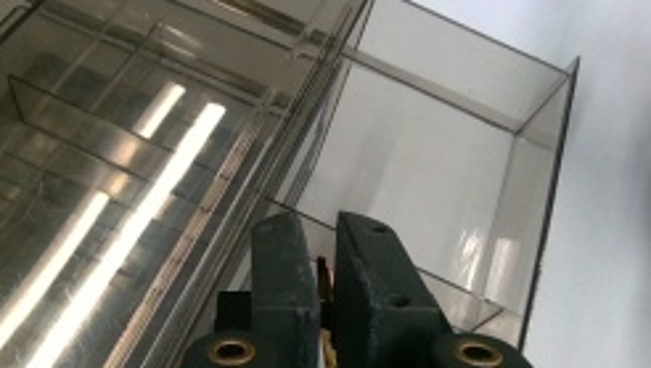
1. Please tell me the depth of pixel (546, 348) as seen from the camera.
It's 0.234 metres away.
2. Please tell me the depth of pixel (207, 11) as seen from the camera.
It's 0.175 metres away.
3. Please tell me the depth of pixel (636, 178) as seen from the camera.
It's 0.296 metres away.
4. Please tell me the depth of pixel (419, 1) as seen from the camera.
It's 0.333 metres away.
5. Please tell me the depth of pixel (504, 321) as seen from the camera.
It's 0.130 metres away.
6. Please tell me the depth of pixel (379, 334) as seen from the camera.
It's 0.077 metres away.
